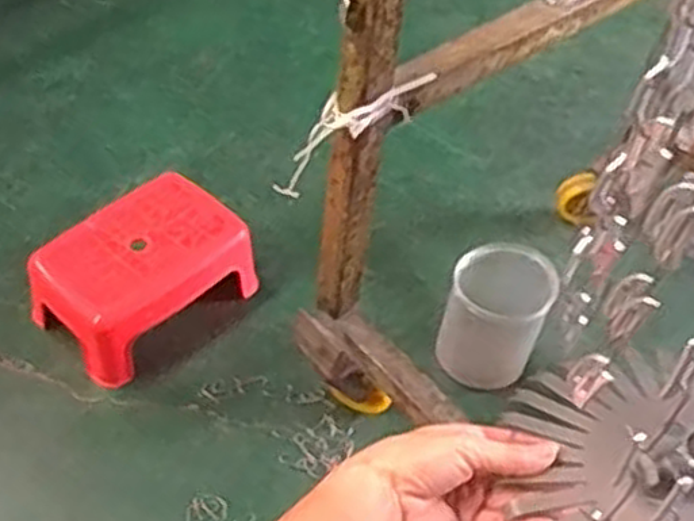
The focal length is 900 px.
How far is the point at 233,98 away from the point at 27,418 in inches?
24.17

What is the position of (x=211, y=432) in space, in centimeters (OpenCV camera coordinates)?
(-14.7, 18.8, 96.4)

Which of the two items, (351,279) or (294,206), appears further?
(294,206)

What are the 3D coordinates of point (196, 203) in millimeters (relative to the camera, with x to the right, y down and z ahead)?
(-178, -67, 1051)

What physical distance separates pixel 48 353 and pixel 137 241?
169mm

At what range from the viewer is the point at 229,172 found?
48.98 inches

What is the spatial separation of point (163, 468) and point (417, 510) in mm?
474

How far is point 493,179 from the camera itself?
130.2cm

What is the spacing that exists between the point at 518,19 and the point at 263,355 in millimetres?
455

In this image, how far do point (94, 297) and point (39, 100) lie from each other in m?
0.48

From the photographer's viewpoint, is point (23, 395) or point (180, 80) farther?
point (180, 80)

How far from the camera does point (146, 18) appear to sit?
1.51 metres

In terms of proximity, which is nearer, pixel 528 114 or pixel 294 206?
pixel 294 206

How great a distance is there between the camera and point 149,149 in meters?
1.26

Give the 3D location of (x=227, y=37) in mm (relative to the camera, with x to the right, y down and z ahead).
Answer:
(-197, -367, 1473)

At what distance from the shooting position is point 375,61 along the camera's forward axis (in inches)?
26.40

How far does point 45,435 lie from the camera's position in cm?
94.4

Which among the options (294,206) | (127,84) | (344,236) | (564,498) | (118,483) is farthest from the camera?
(127,84)

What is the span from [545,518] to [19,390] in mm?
650

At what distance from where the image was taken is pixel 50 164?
47.92 inches

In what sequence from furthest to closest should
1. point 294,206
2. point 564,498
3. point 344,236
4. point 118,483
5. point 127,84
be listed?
1. point 127,84
2. point 294,206
3. point 118,483
4. point 344,236
5. point 564,498

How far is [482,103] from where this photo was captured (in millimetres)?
1404

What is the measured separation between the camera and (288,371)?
3.350 ft
